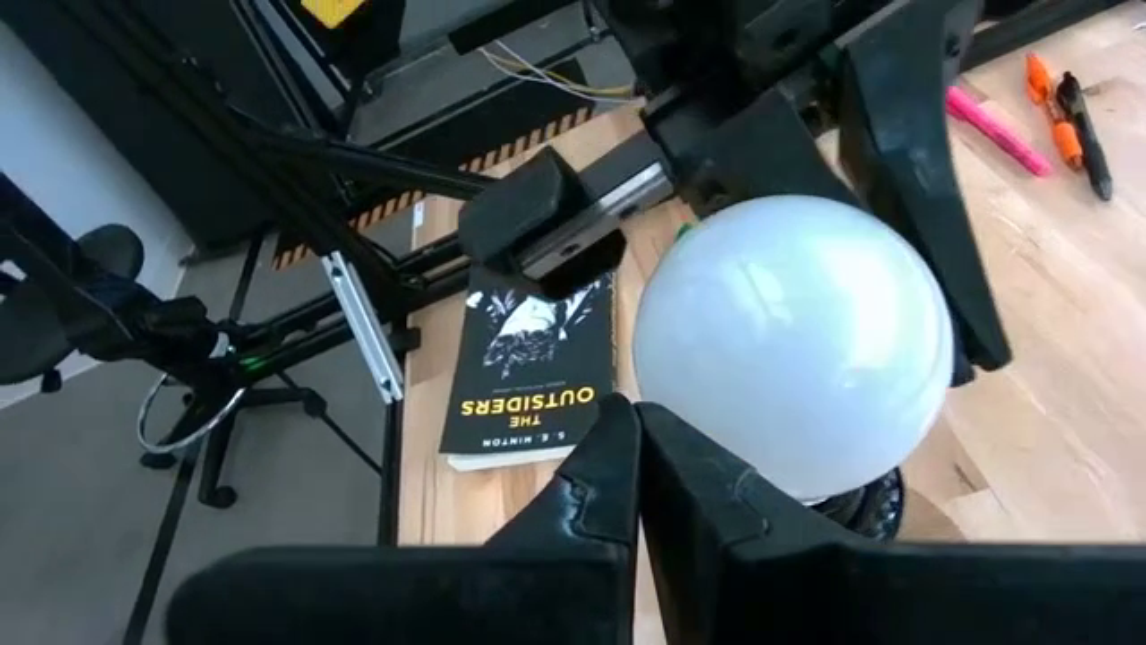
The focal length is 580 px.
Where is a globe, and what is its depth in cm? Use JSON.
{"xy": [786, 341], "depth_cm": 10.3}
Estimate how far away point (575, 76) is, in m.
2.372
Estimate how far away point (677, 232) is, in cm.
53.1
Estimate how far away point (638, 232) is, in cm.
55.9
